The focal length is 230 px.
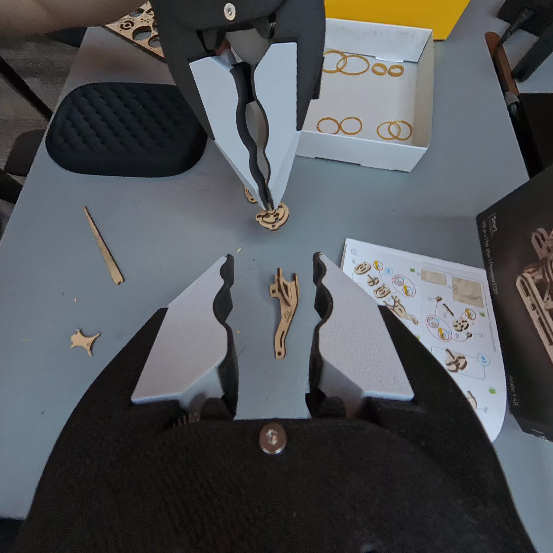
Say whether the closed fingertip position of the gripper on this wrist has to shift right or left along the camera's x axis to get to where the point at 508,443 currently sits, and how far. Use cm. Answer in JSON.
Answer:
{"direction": "right", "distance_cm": 19.2}

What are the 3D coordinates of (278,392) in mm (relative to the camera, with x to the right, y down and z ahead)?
(1, 102, 204)

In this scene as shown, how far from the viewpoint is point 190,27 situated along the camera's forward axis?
0.12 meters

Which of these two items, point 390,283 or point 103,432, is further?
point 390,283

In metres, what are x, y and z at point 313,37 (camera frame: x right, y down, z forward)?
(0.019, -0.121, 0.118)

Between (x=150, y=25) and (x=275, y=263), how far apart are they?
40.5 cm

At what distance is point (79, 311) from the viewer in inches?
8.94

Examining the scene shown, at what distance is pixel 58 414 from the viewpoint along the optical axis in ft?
0.66

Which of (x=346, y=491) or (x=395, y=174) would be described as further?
(x=395, y=174)

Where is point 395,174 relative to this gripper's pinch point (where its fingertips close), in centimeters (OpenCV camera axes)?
(13.9, -10.4, 11.3)

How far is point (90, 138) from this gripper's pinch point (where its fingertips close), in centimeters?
27.7

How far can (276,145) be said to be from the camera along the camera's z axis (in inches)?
6.11

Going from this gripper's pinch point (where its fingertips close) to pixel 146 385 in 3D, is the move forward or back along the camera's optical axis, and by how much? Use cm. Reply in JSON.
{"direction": "back", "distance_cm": 8.9}

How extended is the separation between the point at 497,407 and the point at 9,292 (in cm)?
45.3

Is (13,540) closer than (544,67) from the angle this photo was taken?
Yes

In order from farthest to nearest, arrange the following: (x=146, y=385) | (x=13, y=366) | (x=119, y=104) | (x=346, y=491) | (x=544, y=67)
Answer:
1. (x=544, y=67)
2. (x=119, y=104)
3. (x=13, y=366)
4. (x=146, y=385)
5. (x=346, y=491)

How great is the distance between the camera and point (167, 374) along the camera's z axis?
6.7 centimetres

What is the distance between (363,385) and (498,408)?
0.668ft

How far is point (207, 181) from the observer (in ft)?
0.88

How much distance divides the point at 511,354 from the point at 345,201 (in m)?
0.20

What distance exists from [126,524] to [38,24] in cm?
41.7

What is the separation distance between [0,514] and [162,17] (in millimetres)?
362

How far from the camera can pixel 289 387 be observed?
0.20m

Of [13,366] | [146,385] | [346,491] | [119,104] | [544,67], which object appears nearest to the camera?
[346,491]

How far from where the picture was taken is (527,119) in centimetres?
28.3

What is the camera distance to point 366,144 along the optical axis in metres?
0.24

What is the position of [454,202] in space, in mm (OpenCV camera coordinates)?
(195, -81, 254)
